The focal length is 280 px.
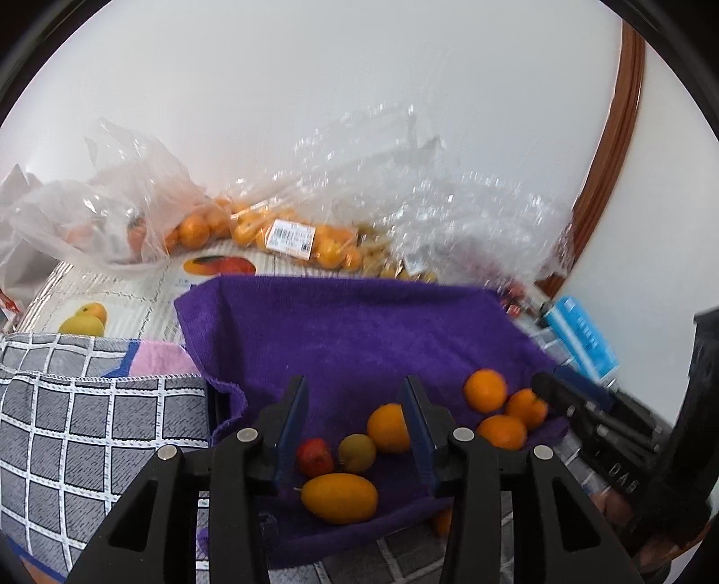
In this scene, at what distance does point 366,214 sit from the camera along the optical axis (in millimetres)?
343

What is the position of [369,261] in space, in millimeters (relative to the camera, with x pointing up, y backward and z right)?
(63, -340, 18)

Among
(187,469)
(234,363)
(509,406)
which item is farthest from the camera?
(509,406)

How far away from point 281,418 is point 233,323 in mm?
141

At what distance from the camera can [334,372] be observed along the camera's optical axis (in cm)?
21.7

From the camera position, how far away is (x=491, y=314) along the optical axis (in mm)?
323

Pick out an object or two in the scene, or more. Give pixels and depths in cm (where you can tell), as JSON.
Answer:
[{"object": "grey checked cloth", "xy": [90, 427]}, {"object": "oval orange fruit", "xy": [339, 497], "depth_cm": 12.1}, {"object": "purple towel", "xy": [360, 333], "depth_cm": 26.0}, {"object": "greenish fruit", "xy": [357, 453], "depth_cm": 15.2}, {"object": "small red fruit", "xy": [315, 457], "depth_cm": 14.3}]

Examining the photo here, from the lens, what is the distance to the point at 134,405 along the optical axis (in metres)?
0.138

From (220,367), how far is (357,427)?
0.336 feet

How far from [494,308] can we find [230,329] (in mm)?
302

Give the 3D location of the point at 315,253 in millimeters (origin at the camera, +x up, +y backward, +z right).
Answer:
(69, -315, -47)

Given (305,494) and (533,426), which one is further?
(533,426)

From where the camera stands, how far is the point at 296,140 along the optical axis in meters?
0.314

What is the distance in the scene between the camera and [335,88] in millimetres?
278

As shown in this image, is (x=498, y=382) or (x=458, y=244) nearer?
(x=498, y=382)

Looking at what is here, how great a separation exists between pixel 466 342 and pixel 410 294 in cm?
8.5

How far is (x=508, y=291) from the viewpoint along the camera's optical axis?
40.4 cm

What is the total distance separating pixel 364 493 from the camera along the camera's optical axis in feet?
0.415
